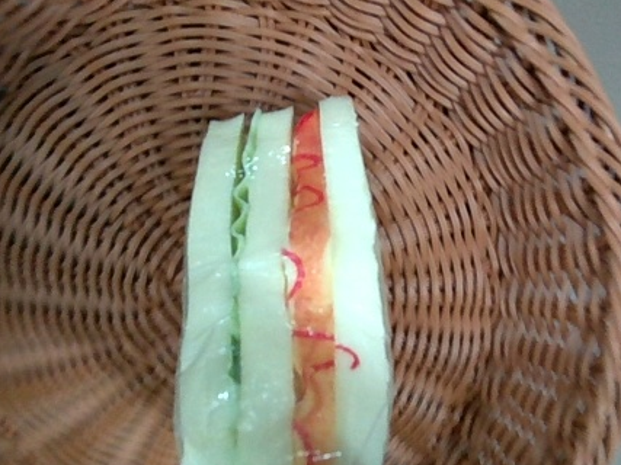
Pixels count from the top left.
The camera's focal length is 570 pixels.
> So how far away from us is the spot at <579, 28> in this picture? Round it.
~9 inches
> Where in the image do you see the basket, and how far from the camera (in inches)?
<57, 212>, 9 inches
> What distance is there between the spot at <86, 180> and the spot at <250, 0>? Round it.
~4 inches
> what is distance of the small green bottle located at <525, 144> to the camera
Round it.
I don't see the small green bottle anywhere in the frame.
